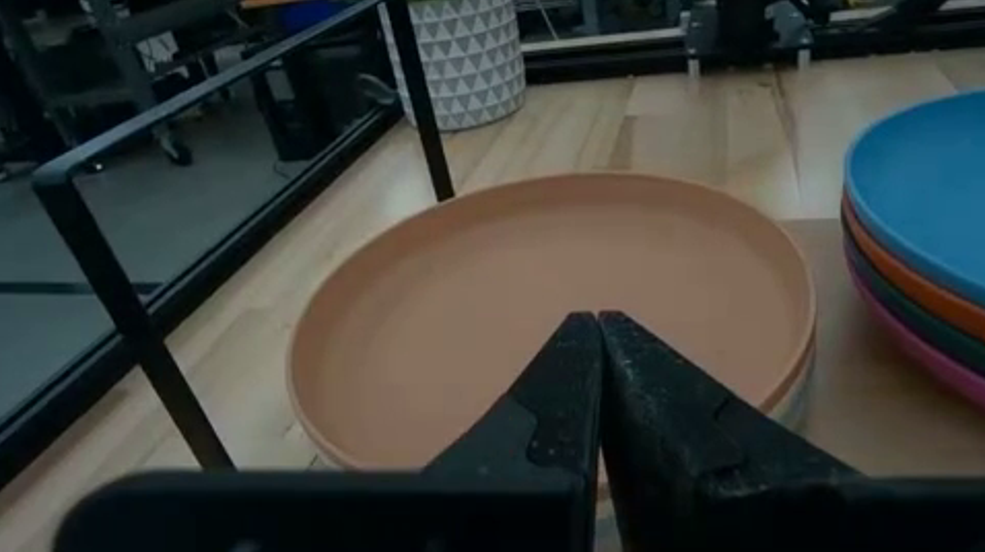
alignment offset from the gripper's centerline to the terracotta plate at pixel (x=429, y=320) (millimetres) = 61 left, then 77 down
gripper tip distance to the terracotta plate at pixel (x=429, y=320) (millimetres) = 187
